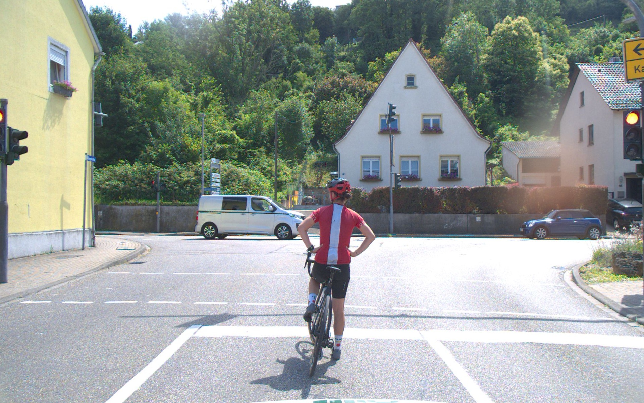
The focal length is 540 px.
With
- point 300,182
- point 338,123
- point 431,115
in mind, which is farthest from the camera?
point 338,123

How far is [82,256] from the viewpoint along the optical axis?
14.5 metres

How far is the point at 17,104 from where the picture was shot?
13.7 m

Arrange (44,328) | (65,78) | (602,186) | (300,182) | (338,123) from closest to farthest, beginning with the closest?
(44,328) → (65,78) → (602,186) → (300,182) → (338,123)

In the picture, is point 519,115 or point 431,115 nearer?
point 431,115

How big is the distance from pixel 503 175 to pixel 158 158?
33.8 m

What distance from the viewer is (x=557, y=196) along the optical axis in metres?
29.5

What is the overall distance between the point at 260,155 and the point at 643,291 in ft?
141

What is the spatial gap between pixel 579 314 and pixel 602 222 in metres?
24.5

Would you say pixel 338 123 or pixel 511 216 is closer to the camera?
pixel 511 216

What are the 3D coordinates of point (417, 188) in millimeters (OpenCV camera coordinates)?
(4987, -512, 30127)

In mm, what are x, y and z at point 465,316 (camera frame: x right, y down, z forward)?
(1888, 1535, 7409)

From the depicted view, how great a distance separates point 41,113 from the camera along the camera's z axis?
1475 cm

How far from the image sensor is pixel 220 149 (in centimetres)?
4458

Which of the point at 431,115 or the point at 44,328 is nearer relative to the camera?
the point at 44,328

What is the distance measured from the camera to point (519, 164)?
165 feet

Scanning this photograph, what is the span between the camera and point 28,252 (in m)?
14.2

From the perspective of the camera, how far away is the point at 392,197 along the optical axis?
2989 cm

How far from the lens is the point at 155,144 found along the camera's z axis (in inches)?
1479

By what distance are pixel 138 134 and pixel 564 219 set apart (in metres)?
31.7

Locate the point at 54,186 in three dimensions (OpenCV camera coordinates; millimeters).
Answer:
(-7762, -323, 15390)

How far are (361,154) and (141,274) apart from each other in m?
25.4

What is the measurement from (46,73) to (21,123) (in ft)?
6.22
